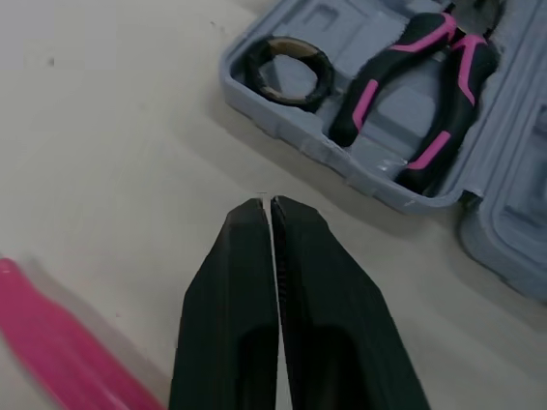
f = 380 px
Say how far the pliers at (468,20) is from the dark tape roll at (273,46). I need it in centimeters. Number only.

11.4

